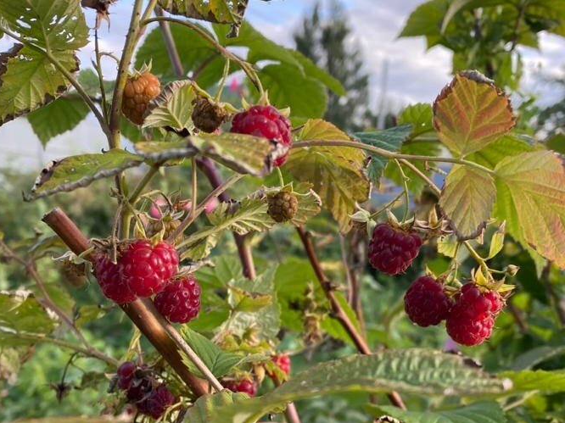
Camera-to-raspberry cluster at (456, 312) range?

Its depth is about 17.9 in.

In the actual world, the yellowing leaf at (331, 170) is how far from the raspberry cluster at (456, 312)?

It comes to 3.4 in.

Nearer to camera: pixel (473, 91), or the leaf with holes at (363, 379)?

Closer: the leaf with holes at (363, 379)

